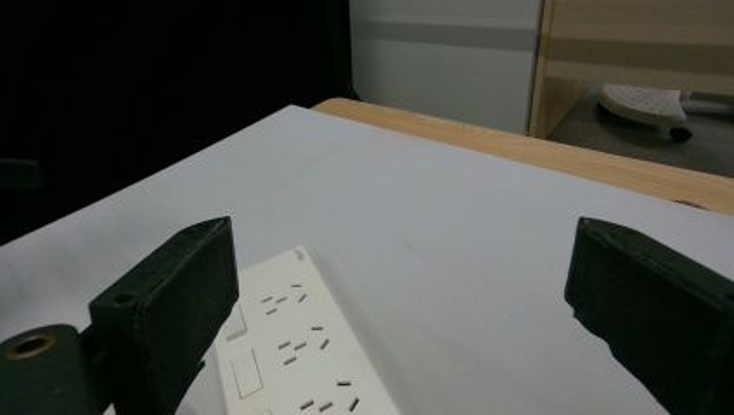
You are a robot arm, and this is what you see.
The range from the camera to the surface at x=705, y=249 is 28.6 cm.
The scene depth at the surface at x=421, y=149 is 46.5 cm.
Depth comparison of the surface at x=482, y=64 and the surface at x=606, y=353: the farther is the surface at x=482, y=64.
Out of the surface at x=482, y=331 and the surface at x=731, y=222, closest to the camera is the surface at x=482, y=331.
